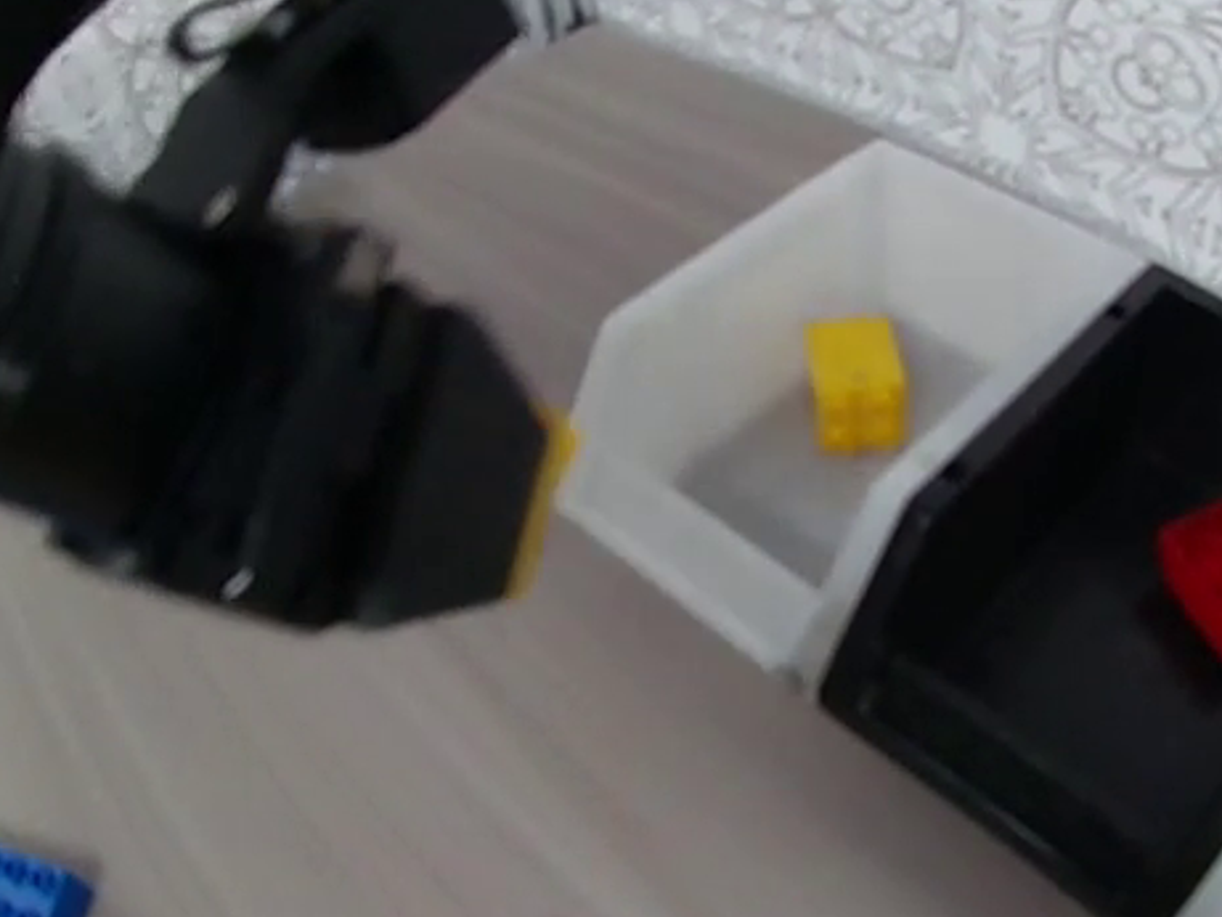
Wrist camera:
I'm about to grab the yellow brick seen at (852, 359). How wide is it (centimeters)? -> 3.3 cm
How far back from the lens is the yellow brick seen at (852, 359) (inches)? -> 15.6 in
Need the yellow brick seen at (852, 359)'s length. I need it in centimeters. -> 5.0 cm
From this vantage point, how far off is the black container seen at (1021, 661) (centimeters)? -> 34.8 cm
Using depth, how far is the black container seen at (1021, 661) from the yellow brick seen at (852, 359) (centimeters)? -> 12.6 cm
